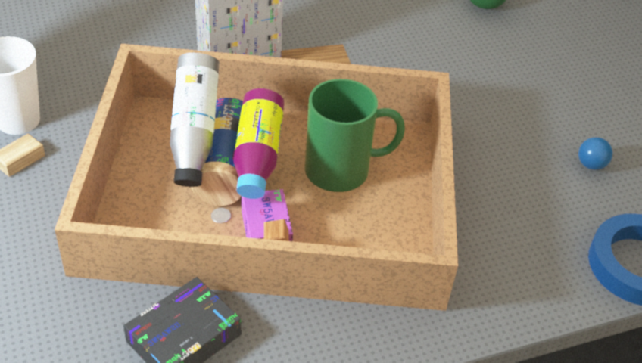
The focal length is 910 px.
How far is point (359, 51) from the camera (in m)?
1.243
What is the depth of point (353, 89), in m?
1.034
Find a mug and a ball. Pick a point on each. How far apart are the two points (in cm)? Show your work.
Mug: pixel (344, 142), depth: about 99.7 cm
Ball: pixel (595, 153), depth: about 108.2 cm
Gap across the image: about 30.1 cm
Depth gap = 108.2 - 99.7 = 8.5 cm
Distance = sqrt(gap across the image^2 + depth gap^2) = sqrt(30.1^2 + 8.5^2) = 31.3 cm
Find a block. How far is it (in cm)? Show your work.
Location: (276, 230)
Edges: (263, 229), (288, 229)
Size in the image = 288 - 263 = 25 px
Physical size: about 2.5 cm
Distance = focal length * physical size / size in the image = 910 * 2.5 / 25 = 91.0 cm
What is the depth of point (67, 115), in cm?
112.1
